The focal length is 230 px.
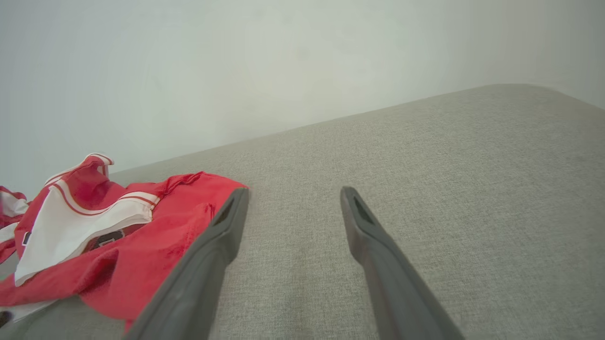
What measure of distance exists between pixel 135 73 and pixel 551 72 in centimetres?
91.1

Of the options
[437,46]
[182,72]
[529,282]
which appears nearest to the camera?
[529,282]

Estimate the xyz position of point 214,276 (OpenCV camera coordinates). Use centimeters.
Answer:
(-2.7, 3.4, 7.2)

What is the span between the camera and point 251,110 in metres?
0.552

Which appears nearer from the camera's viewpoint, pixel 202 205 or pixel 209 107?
pixel 202 205

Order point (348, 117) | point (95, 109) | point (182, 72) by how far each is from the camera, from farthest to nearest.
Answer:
point (95, 109), point (182, 72), point (348, 117)

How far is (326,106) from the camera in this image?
53.8cm

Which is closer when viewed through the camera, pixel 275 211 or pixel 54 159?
pixel 275 211

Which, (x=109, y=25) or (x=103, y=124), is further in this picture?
(x=103, y=124)

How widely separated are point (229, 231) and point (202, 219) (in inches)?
6.11

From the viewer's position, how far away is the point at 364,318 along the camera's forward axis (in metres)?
0.146

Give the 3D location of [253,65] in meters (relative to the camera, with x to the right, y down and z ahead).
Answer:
(-0.105, -0.219, 0.496)

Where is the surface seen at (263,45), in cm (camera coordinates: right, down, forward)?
(-8.0, -25.2, 47.2)

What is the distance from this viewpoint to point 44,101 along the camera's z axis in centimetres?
56.3

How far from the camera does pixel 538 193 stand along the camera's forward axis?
180mm

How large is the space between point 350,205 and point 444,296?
10.8 centimetres

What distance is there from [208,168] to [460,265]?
0.325 meters

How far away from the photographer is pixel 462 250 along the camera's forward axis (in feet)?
0.531

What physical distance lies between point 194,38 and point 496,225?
22.29 inches

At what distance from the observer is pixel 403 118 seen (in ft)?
1.099

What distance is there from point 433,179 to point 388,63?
352 millimetres

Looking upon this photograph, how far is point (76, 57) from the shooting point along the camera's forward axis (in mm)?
500

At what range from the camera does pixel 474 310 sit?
134 millimetres
